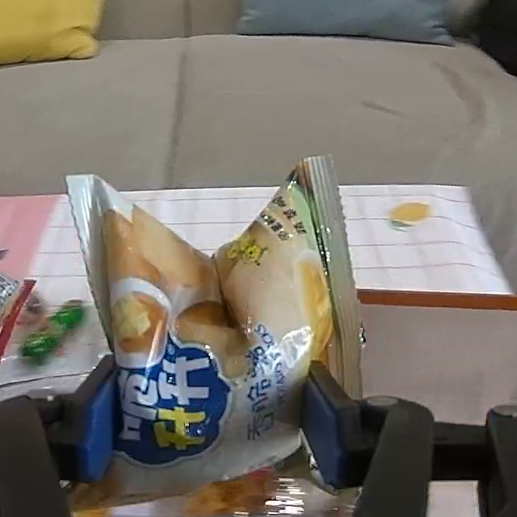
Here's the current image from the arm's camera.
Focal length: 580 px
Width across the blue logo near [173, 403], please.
2.2 cm
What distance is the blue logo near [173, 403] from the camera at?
11.5 cm
